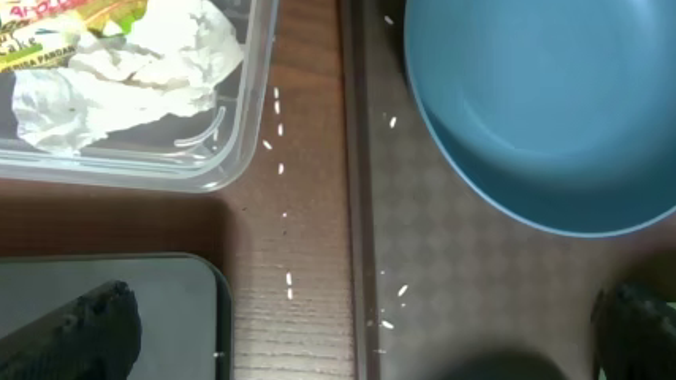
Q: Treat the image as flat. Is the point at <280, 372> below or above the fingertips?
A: Below
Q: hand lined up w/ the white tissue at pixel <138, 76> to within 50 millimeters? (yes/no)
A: No
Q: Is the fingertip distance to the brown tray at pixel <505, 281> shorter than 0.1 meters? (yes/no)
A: No
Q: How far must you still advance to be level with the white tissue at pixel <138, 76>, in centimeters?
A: ~14.9 centimeters
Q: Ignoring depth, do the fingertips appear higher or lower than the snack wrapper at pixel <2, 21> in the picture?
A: Lower
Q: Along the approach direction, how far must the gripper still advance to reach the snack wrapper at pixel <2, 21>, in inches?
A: ~6.1 inches
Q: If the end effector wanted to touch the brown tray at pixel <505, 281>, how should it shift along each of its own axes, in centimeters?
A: Right: 8.2 centimeters, down: 13.9 centimeters and forward: 16.1 centimeters
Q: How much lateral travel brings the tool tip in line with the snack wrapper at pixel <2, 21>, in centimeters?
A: Left: 16.2 centimeters
